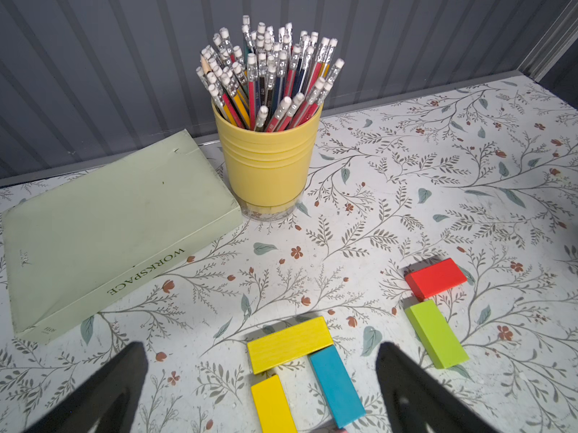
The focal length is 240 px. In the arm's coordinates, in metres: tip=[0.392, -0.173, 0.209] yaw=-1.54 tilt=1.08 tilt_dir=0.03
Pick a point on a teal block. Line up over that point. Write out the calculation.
Teal block: at (336, 386)
Spot straight below the gripper: (262, 380)
Offset right in the picture: about 0.073 m
Offset up in the picture: about -0.005 m
Picture right, in the arm's axes = (cos(yaw), sin(yaw)) = (cos(-1.54), sin(-1.54)) = (0.031, -1.000)
Picture up, in the arm's axes = (-sin(yaw), cos(yaw)) = (1.000, 0.031)
Move = offset right * picture right + offset up * picture up = 0.073 * (0.031, -1.000) + (-0.005) * (1.000, 0.031) = (-0.003, -0.073) m
Goal = tip + move = (0.392, -0.173) + (-0.003, -0.073) = (0.389, -0.246) m
Distance to move = sqrt((-0.003)^2 + (-0.073)^2) = 0.073 m
Lined up before the move (within 0.02 m)? 0.073 >= 0.02, so no
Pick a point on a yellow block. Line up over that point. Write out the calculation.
Yellow block: at (290, 344)
Spot straight below the gripper: (262, 380)
Offset right in the picture: about 0.030 m
Offset up in the picture: about 0.031 m
Picture right, in the arm's axes = (cos(yaw), sin(yaw)) = (cos(-1.54), sin(-1.54)) = (0.031, -1.000)
Picture up, in the arm's axes = (-sin(yaw), cos(yaw)) = (1.000, 0.031)
Move = offset right * picture right + offset up * picture up = 0.030 * (0.031, -1.000) + 0.031 * (1.000, 0.031) = (0.032, -0.029) m
Goal = tip + move = (0.392, -0.173) + (0.032, -0.029) = (0.424, -0.202) m
Distance to move = sqrt(0.032^2 + (-0.029)^2) = 0.043 m
Lined up before the move (within 0.02 m)? 0.043 >= 0.02, so no
